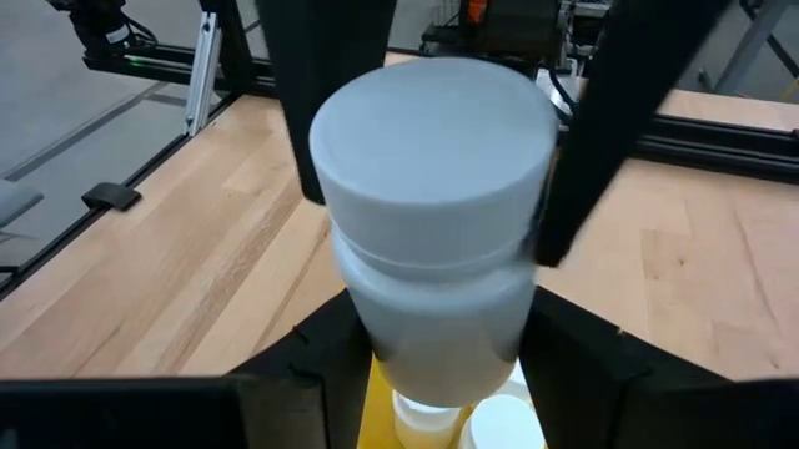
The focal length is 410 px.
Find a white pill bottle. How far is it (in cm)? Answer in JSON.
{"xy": [433, 132], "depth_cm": 6.3}
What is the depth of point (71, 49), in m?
2.645
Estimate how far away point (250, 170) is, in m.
0.450
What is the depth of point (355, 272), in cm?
7.1
